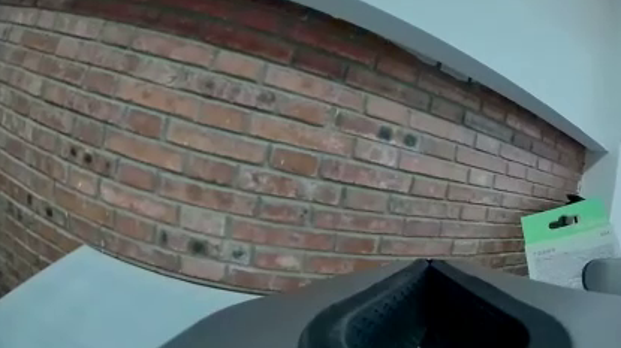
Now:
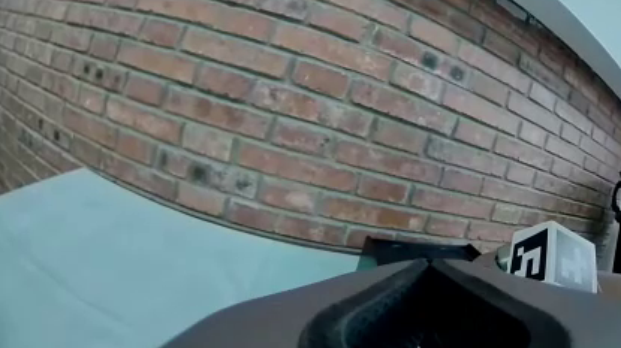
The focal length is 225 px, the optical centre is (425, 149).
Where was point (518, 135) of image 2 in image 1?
[468, 181]
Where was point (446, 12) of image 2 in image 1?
[397, 88]
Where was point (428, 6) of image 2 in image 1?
[381, 85]
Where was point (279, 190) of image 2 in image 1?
[269, 255]
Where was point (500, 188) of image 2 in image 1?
[457, 228]
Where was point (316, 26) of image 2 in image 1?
[285, 115]
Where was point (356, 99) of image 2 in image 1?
[326, 175]
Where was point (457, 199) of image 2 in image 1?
[419, 243]
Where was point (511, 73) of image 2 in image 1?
[457, 131]
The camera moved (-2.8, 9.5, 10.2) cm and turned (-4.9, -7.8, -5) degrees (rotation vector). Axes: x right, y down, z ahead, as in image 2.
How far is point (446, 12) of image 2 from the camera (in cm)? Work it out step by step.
In image 1: (397, 88)
Lens distortion: too large to triangulate
Depth by eye ≈ 45.5 cm
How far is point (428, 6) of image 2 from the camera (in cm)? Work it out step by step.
In image 1: (381, 85)
Lens distortion: too large to triangulate
Depth by eye ≈ 44.0 cm
